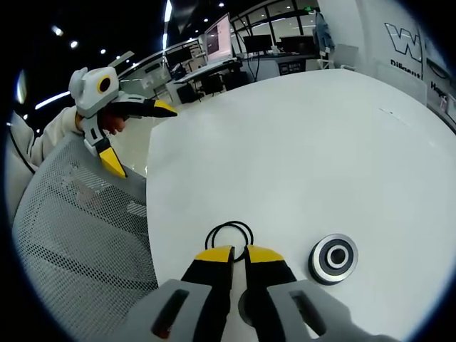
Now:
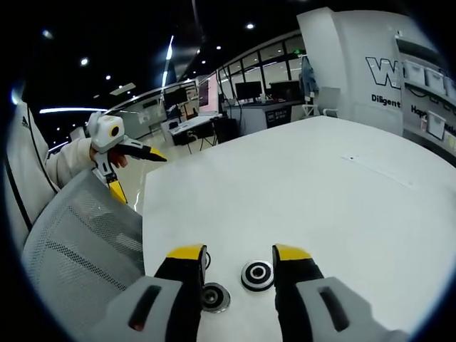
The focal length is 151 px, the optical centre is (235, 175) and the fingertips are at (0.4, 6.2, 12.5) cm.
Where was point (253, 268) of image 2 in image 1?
[331, 250]
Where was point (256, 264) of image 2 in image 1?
[335, 243]
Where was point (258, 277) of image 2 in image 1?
[337, 265]
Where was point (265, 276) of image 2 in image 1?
[346, 263]
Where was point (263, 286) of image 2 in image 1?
[339, 279]
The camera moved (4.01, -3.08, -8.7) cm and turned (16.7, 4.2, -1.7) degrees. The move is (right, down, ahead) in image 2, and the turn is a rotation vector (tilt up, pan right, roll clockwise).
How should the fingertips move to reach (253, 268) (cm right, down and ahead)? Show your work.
In image 1: (331, 250)
Lens distortion: too large to triangulate
Depth ≈ 16.0 cm
Right of the camera ≈ 2.2 cm
Down from the camera ≈ 11.6 cm
Offset = (right, down, depth) - fingertips = (2.2, 11.6, 16.0) - (0.4, 6.2, 12.5) = (1.8, 5.4, 3.5) cm
Between the fingers? no
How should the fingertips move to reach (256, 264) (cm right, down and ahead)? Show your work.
In image 1: (335, 243)
Lens distortion: too large to triangulate
Depth ≈ 16.5 cm
Right of the camera ≈ 2.6 cm
Down from the camera ≈ 11.3 cm
Offset = (right, down, depth) - fingertips = (2.6, 11.3, 16.5) - (0.4, 6.2, 12.5) = (2.2, 5.1, 4.0) cm
Between the fingers? no
